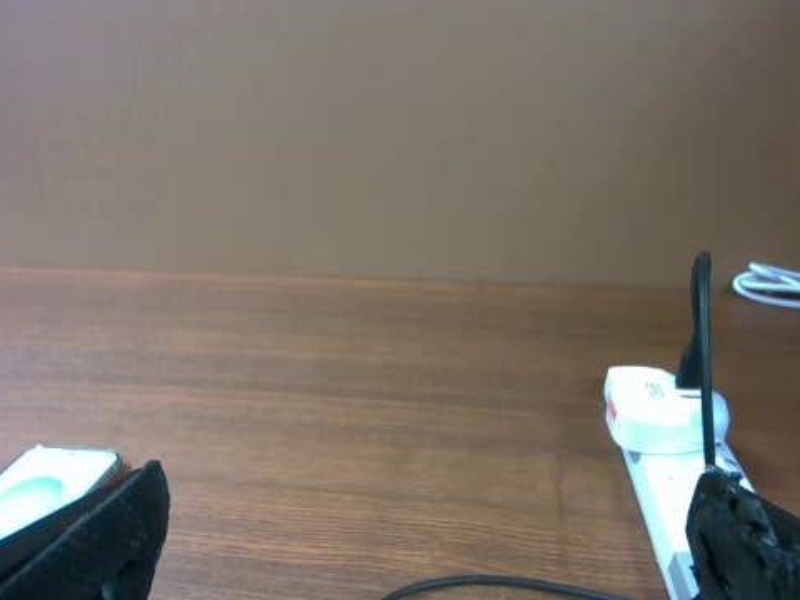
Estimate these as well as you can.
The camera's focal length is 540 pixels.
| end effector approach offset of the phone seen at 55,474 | 19.1 cm. |
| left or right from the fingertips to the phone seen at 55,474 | Left. |
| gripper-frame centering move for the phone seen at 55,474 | 24.0 cm to the left and 17.3 cm down. |
